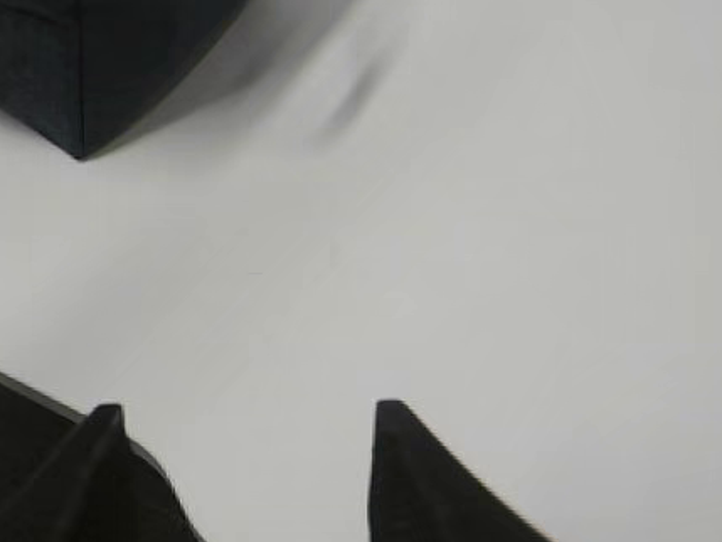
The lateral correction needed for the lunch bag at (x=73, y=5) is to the left.
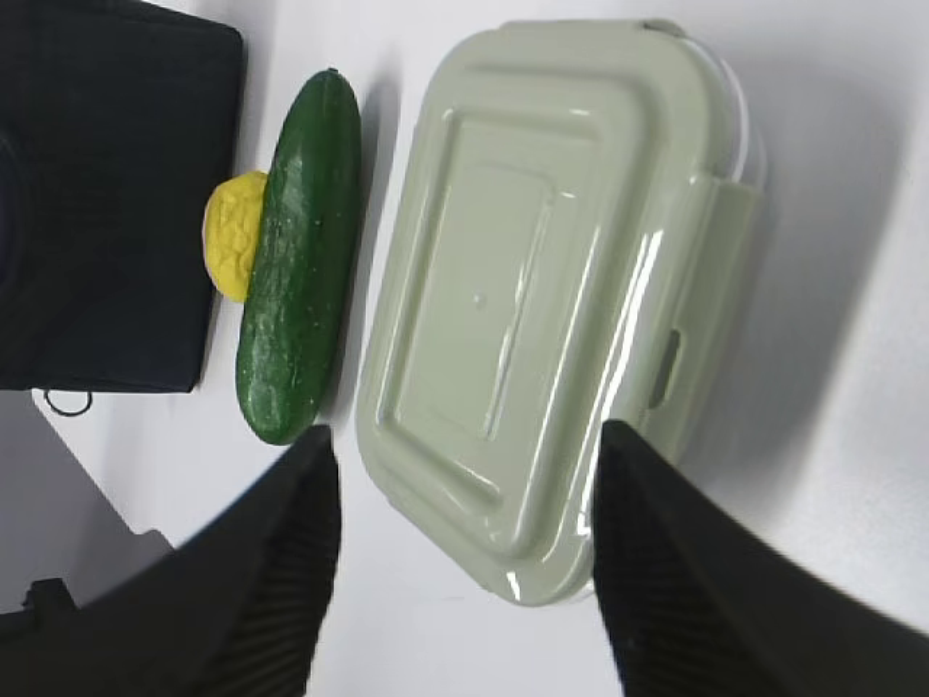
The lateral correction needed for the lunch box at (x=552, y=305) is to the right.
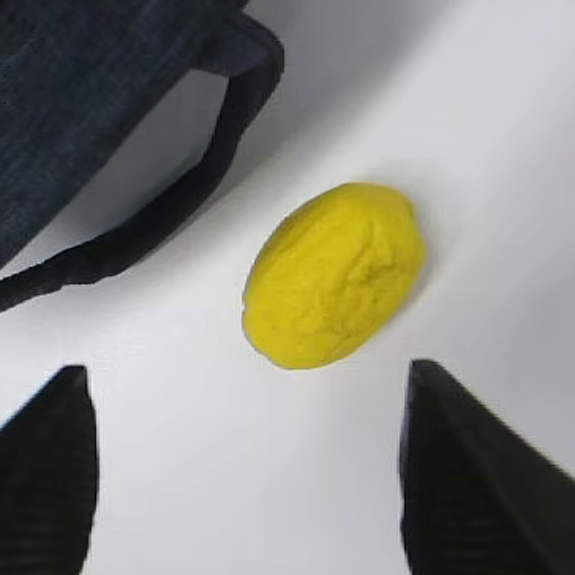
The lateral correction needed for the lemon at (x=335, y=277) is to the right.
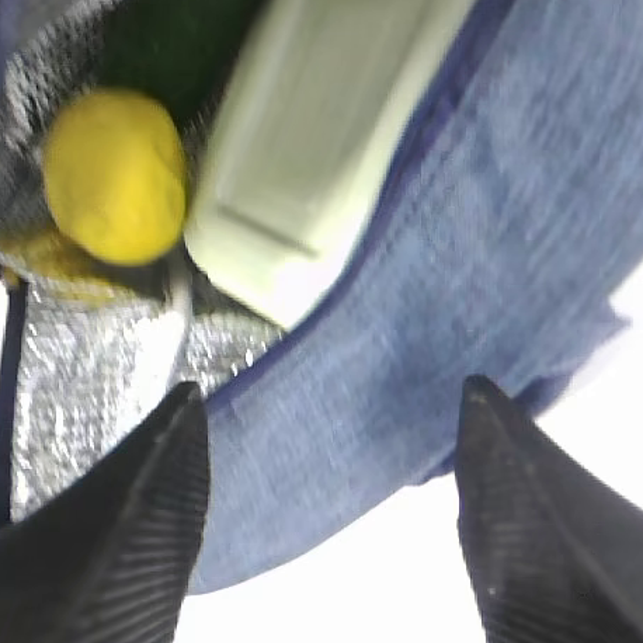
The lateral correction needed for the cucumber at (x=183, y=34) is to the left.
